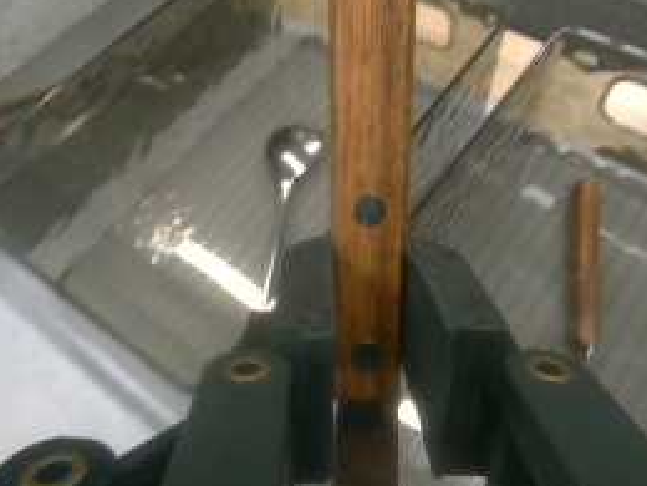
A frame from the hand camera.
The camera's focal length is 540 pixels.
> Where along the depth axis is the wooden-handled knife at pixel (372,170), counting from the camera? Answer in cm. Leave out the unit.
8.3
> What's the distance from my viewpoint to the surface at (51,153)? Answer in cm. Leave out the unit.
27.3
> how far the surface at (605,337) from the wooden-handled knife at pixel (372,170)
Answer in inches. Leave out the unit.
9.7
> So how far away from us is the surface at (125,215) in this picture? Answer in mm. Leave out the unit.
340
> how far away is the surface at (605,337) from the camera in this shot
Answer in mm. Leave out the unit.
278
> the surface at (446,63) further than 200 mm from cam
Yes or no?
Yes
